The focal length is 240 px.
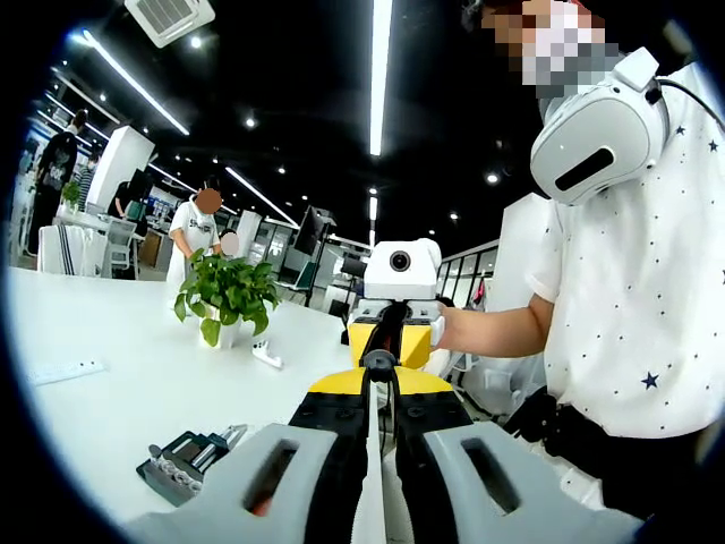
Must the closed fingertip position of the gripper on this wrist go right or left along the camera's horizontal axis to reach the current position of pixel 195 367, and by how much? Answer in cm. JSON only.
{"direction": "left", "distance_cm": 45.5}

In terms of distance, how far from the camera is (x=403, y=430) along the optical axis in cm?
6.3

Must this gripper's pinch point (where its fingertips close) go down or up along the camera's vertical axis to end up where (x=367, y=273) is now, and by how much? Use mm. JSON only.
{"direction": "up", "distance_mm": 50}

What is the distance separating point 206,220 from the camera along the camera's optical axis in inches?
51.71

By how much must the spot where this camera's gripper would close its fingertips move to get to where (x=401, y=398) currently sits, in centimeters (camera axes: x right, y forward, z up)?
(0.7, -3.3, 0.7)

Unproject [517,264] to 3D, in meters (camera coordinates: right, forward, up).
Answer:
(1.674, 2.465, 0.019)

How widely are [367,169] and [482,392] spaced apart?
3.406m

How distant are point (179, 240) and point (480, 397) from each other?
2828 millimetres

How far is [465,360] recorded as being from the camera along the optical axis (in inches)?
84.94

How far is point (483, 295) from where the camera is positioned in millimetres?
2883

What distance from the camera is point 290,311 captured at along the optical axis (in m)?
1.469

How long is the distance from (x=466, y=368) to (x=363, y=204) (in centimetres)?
372.8

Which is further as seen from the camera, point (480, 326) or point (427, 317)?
point (480, 326)

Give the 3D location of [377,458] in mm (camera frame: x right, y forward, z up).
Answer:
(6, 364, -383)

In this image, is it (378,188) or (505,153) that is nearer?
(505,153)

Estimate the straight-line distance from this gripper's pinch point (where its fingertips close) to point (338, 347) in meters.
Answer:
1.010

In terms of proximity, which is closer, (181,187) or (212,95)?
(212,95)

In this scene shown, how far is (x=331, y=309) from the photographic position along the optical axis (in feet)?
14.221

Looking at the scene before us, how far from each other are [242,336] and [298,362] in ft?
0.799

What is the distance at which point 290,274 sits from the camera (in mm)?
5481

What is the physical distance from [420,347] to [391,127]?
9.616ft

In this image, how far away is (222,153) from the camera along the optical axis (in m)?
3.682

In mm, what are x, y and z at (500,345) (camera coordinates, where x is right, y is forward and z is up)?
(193, 319, -122)

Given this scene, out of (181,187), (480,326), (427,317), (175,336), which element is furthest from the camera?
(181,187)

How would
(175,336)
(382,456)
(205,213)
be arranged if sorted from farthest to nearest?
(205,213), (175,336), (382,456)

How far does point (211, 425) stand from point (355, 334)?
1.268ft

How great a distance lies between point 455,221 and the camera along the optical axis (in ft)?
14.535
